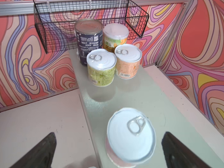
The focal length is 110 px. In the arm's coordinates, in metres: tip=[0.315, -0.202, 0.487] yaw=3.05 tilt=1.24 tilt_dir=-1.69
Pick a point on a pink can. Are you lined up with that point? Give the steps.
Pink can: pixel (131, 138)
Spot straight below the gripper: (102, 164)
Offset right in the image ≈ 0.041 m
Offset up in the image ≈ 0.023 m
Image right, in the arm's axes = (cos(yaw), sin(yaw)) = (cos(3.05), sin(3.05)) = (-0.996, 0.091)
Image up, in the arm's axes = (-sin(yaw), cos(yaw)) = (-0.091, -0.996)
Move = offset right * image right + offset up * image up = 0.041 * (-0.996, 0.091) + 0.023 * (-0.091, -0.996) = (-0.043, -0.019) m
Target = tip + move = (0.315, -0.202) + (-0.043, -0.019) = (0.272, -0.221) m
Distance to move = sqrt((-0.043)^2 + (-0.019)^2) = 0.047 m
Lined up (within 0.02 m)? 0.047 >= 0.02, so no
